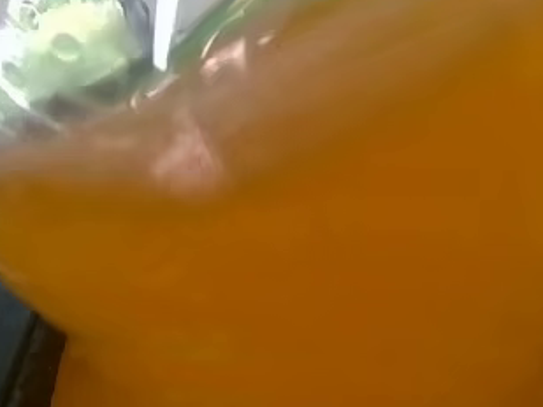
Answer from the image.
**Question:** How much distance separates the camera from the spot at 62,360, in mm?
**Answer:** 68 millimeters

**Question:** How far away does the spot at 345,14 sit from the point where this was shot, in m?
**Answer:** 0.08 meters

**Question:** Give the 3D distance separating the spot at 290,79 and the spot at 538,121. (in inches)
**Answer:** 1 inch

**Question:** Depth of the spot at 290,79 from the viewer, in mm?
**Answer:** 79 millimeters

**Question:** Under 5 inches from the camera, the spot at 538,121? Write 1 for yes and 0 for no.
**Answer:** 1

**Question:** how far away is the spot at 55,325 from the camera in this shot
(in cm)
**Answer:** 7 centimeters

